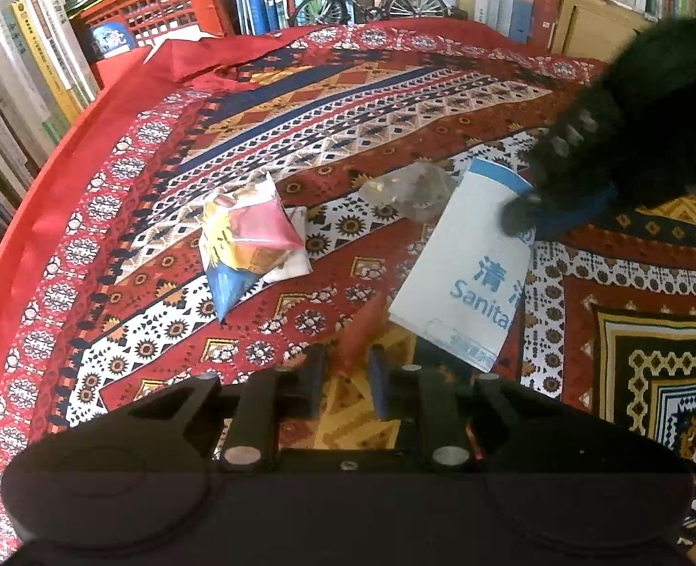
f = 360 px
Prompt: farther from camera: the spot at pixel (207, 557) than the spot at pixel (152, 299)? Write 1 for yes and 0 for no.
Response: 0

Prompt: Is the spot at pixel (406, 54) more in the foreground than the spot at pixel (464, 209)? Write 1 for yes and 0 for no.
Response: 0

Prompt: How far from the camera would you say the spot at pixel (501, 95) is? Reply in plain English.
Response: The z-distance from the camera to the spot at pixel (501, 95) is 0.262m.

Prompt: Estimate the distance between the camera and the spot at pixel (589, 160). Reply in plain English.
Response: Along the camera's viewing axis, the spot at pixel (589, 160) is 0.086m out.

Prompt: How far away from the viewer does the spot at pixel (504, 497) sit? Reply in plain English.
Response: Looking through the camera, the spot at pixel (504, 497) is about 0.046m away.

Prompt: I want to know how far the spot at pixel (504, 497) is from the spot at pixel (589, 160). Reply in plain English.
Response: Taking depth into account, the spot at pixel (504, 497) and the spot at pixel (589, 160) are 0.096m apart.

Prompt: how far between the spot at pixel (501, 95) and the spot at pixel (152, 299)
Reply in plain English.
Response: The real-world distance between the spot at pixel (501, 95) and the spot at pixel (152, 299) is approximately 0.319m.

